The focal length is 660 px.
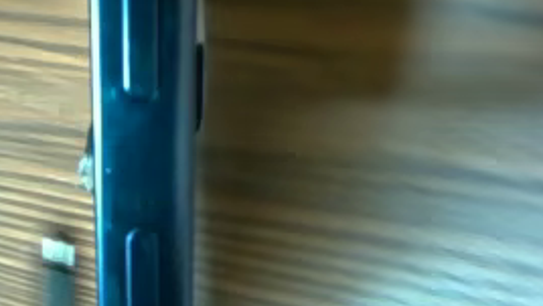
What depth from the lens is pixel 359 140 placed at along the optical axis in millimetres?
136

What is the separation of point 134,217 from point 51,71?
11.0 centimetres

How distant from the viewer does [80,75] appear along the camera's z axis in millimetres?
154

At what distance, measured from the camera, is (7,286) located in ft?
0.613

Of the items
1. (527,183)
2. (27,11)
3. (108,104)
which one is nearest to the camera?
(108,104)

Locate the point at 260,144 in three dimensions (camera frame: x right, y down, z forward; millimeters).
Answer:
(-3, -2, 143)

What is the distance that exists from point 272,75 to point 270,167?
0.066ft

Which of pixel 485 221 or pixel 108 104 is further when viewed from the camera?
pixel 485 221

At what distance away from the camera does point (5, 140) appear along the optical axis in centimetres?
16.9

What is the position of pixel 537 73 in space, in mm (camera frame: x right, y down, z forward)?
(45, -14, 121)

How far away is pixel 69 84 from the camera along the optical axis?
0.155m

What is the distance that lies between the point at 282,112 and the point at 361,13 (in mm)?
26

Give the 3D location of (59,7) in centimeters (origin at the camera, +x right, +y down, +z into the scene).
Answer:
(-5.0, -3.5, 15.0)

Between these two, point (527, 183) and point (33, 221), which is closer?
point (527, 183)

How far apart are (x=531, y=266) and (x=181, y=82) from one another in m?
0.099

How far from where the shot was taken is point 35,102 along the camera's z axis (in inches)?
6.34

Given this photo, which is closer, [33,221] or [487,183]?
[487,183]

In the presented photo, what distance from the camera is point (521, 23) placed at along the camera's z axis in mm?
120

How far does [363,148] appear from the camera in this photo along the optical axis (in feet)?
0.446

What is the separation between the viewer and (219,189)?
0.150m

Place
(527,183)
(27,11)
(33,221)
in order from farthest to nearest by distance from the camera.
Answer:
(33,221), (27,11), (527,183)

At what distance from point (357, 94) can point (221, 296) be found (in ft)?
0.199

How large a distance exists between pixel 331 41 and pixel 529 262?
56 mm
